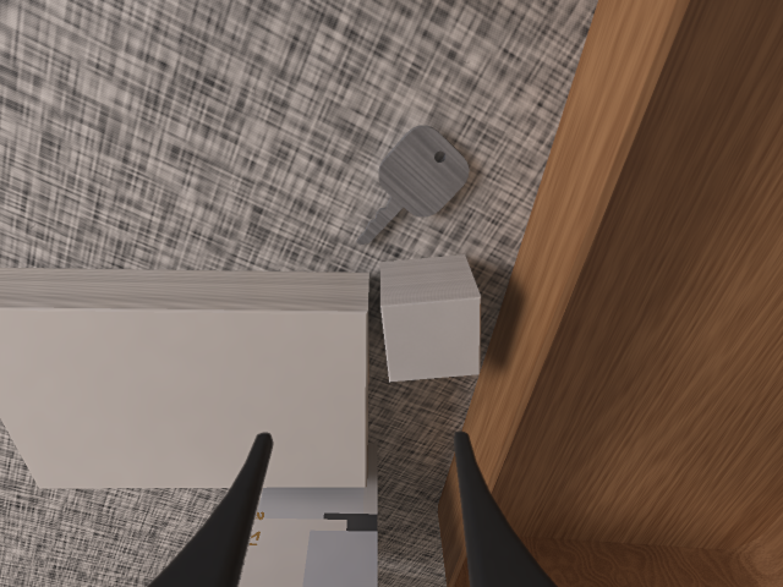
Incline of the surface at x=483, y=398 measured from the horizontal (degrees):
90
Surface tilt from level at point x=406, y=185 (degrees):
0
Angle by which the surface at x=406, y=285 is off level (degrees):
90
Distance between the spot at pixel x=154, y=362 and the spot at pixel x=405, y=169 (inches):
4.6
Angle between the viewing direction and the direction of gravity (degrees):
30
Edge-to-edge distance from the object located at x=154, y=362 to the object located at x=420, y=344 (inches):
0.2
